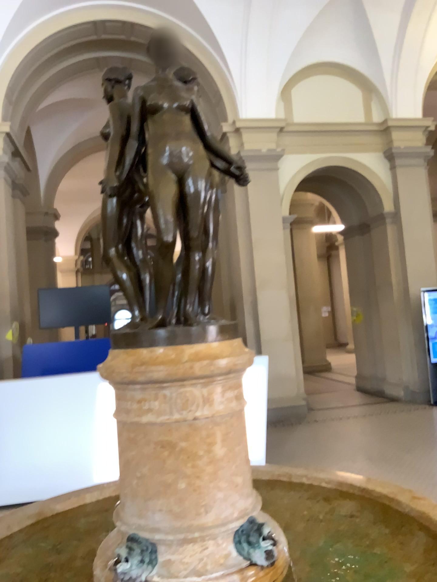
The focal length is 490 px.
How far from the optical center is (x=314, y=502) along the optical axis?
220 centimetres

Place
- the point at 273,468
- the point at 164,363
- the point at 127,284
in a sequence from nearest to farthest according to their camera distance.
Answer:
the point at 164,363 → the point at 127,284 → the point at 273,468

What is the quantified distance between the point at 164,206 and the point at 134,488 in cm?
87

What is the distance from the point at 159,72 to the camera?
63.6 inches

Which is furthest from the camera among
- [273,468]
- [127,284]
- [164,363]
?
[273,468]

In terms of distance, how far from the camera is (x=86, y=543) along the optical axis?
6.95ft

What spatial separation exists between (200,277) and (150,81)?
0.68 m

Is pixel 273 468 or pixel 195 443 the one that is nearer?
pixel 195 443

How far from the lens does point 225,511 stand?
4.89 feet

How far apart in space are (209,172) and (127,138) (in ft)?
1.02

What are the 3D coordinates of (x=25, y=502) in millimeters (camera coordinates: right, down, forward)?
(-900, 988, 2273)

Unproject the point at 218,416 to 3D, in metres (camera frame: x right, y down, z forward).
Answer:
(0.00, 0.39, 1.52)

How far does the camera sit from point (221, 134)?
1.73 m

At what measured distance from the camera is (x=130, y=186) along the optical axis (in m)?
1.69

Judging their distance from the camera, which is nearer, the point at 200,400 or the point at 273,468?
the point at 200,400

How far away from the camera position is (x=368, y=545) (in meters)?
1.81

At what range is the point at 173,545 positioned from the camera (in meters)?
1.45

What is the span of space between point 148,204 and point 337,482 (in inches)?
61.2

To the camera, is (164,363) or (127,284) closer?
(164,363)

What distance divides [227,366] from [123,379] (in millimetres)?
325

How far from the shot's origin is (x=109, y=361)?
5.08 feet

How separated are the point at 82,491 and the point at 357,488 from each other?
1.30m

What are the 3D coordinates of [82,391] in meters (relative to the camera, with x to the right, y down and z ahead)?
(-1.31, 0.97, 4.68)
